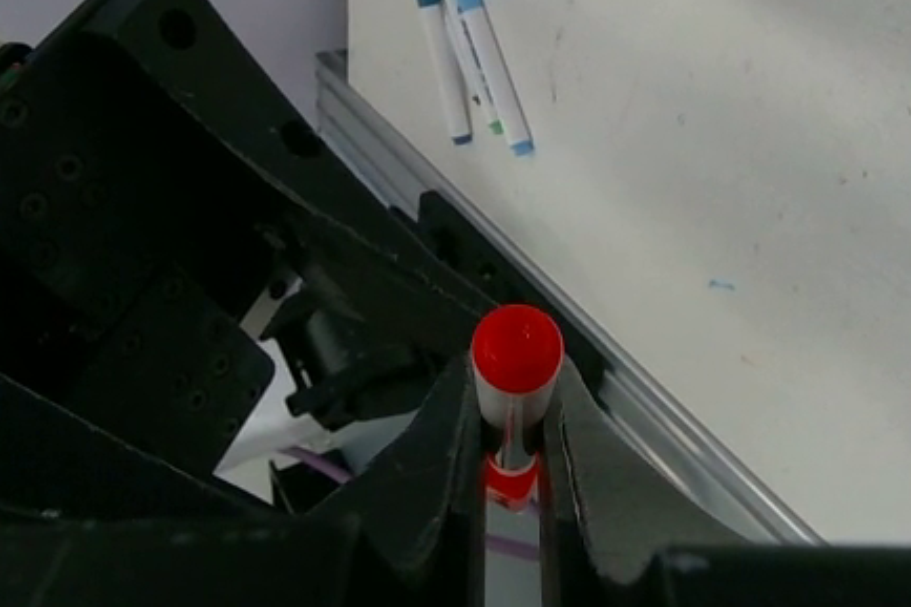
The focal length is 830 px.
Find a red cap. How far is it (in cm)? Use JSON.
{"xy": [517, 339], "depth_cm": 11.1}
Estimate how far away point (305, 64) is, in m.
0.715
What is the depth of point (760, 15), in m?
0.332
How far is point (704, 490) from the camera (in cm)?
43.1
